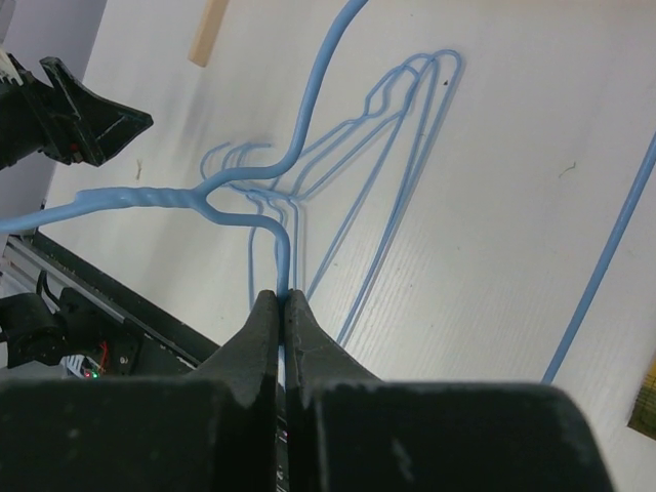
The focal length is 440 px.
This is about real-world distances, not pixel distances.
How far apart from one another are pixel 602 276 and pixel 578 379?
0.289 feet

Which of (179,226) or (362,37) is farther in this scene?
(179,226)

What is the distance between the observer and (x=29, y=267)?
2.429 feet

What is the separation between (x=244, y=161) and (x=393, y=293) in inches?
9.85

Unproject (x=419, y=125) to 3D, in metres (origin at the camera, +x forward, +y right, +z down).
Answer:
(0.463, 0.092, -0.123)

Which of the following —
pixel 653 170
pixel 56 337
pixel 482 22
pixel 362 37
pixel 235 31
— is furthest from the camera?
pixel 235 31

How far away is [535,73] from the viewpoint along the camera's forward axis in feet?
1.388

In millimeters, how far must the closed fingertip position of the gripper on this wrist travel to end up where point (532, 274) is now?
324

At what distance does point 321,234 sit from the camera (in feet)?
1.640

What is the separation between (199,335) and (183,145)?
26.3 cm

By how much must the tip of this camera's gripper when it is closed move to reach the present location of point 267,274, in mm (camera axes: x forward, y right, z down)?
(376, -58, 16)

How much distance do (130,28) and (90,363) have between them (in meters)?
0.530

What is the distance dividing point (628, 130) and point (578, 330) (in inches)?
6.72

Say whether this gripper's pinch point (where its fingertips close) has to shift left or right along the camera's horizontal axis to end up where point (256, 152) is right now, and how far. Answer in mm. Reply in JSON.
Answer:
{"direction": "left", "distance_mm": 74}

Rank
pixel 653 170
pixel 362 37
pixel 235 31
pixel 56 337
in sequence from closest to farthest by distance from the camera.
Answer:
1. pixel 653 170
2. pixel 362 37
3. pixel 56 337
4. pixel 235 31

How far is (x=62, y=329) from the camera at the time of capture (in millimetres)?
544

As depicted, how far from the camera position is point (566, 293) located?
0.395m

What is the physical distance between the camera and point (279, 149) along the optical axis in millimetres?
533

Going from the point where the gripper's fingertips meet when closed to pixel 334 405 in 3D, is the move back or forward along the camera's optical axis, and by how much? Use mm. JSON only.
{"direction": "back", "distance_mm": 114}

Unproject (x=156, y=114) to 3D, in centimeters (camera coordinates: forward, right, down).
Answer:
(63.3, -25.4, -19.5)

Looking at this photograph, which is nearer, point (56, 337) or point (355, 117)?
point (355, 117)

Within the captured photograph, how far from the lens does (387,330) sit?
0.457 metres

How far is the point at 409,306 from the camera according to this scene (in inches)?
17.72

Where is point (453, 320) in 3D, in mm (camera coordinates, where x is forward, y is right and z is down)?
(431, 118, 70)

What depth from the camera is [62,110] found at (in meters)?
0.379

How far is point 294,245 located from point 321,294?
0.066m

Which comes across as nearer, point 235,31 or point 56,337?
point 56,337
